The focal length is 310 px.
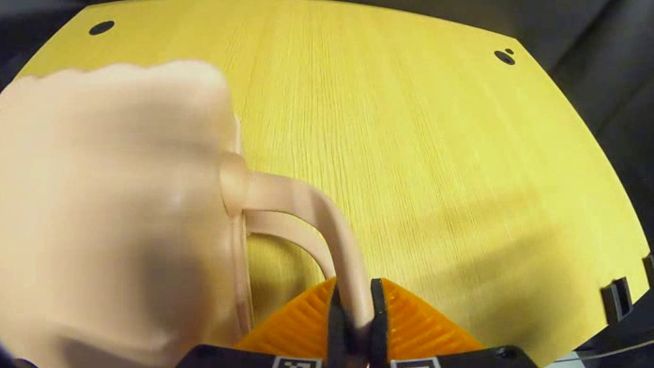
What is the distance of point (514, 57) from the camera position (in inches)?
22.48

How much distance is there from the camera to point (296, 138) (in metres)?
0.351

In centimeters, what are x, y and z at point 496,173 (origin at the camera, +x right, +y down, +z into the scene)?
(23.2, -1.1, 37.3)

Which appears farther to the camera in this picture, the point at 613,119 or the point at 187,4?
the point at 613,119

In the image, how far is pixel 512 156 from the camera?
1.301 ft

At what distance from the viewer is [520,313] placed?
0.268 meters

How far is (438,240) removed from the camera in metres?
0.310

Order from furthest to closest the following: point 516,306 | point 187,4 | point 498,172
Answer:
point 187,4, point 498,172, point 516,306

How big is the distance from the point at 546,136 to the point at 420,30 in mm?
355

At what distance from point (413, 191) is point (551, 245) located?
0.220 metres

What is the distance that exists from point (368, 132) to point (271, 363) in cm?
33.5

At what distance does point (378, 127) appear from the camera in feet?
1.252

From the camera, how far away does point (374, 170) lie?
0.346 metres

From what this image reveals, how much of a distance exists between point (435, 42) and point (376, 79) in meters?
0.220

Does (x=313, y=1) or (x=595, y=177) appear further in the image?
(x=313, y=1)

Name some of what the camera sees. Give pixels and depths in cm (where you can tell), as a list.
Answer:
- small pale pink suitcase [99, 216]
- yellow wooden table [436, 131]: 39.5 cm

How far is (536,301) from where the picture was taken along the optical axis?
0.909 feet

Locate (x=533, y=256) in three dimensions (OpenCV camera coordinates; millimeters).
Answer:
(253, 115, 310)
